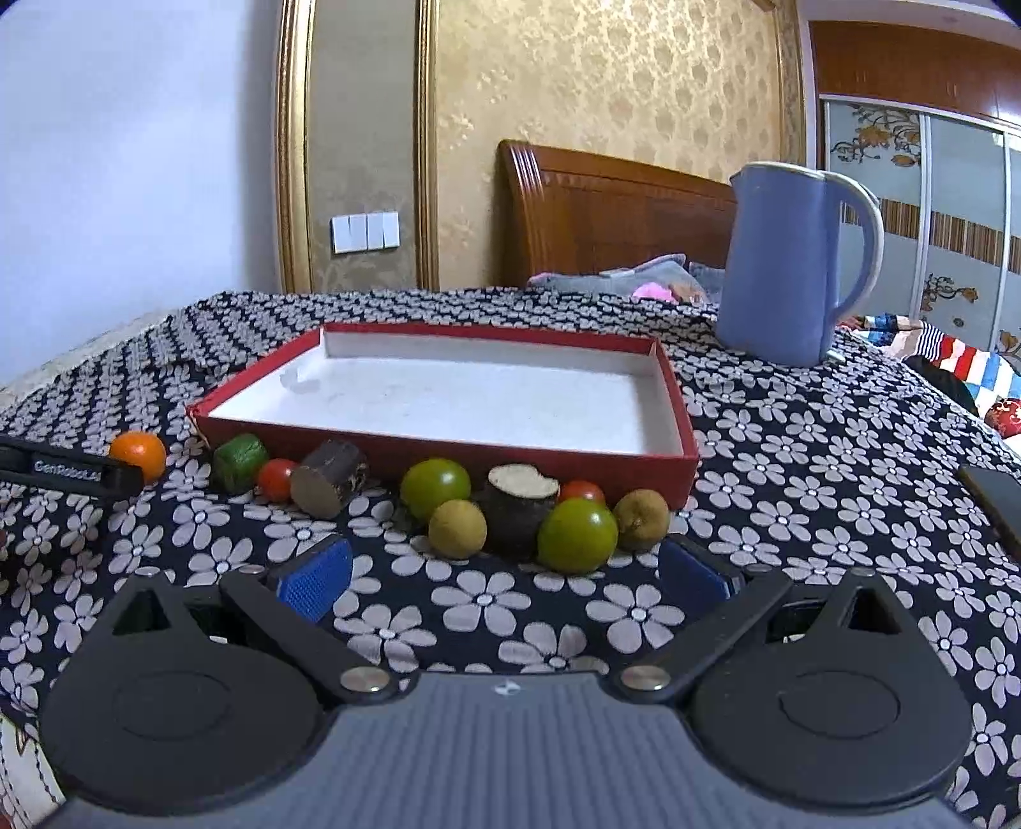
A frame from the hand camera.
Operator: Quick one: in the image, is the blue kettle at (792, 262) right of the yellow-brown fruit at (457, 528) or left of it?
Robot: right
Operator: Depth from the camera, the blue kettle at (792, 262) as reference: is the dark cut stub at (519, 507) closer or farther?
Robot: closer
Operator: If the bed headboard at (613, 211) stays put, which way does the yellow-brown fruit at (457, 528) go to reach it, right or left?
Robot: right
Operator: which way does the blue kettle at (792, 262) need to move to get to the green fruit at (576, 534)? left or right?
Robot: left
Operator: Judging by the photo, is the dark cut stub at (519, 507) more to the left or more to the right than the blue kettle at (792, 262)?
Robot: left
Operator: With the gripper fingers opening to 6 centimeters, is the green fruit at (576, 534) narrow enough to fit between them?
Robot: yes
